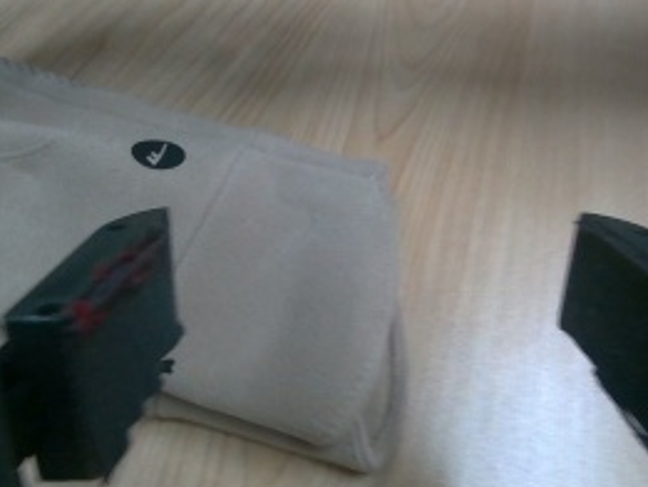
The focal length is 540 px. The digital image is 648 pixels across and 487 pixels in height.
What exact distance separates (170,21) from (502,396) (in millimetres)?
207

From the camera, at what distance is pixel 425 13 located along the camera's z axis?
250 millimetres

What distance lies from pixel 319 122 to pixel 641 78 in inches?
5.61

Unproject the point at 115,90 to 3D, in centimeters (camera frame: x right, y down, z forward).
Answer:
(-8.3, -6.1, 21.1)

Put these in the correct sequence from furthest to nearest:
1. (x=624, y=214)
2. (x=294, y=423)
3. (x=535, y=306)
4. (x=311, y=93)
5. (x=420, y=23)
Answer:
(x=420, y=23) → (x=311, y=93) → (x=624, y=214) → (x=535, y=306) → (x=294, y=423)

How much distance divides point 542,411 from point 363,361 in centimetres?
4.9

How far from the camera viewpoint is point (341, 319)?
6.18 inches

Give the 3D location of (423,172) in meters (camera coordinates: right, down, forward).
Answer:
(0.036, -0.025, 0.192)

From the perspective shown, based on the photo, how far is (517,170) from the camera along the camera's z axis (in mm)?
195

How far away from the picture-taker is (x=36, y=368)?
0.217 feet

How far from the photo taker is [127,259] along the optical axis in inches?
3.12

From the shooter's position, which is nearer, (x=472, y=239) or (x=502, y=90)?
(x=472, y=239)

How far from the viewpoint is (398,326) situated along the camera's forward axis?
0.157 m

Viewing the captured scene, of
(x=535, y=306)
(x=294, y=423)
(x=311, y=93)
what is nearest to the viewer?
(x=294, y=423)

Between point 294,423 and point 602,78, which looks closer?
point 294,423

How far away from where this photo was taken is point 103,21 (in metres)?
0.238

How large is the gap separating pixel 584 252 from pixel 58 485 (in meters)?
0.117

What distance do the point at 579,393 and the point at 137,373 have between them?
0.391 ft

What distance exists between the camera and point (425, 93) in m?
0.217

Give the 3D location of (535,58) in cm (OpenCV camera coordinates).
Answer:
(9.3, -8.1, 23.4)

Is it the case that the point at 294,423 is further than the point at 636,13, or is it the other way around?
the point at 636,13

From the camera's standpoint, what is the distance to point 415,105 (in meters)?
0.213

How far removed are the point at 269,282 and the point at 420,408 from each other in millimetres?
56
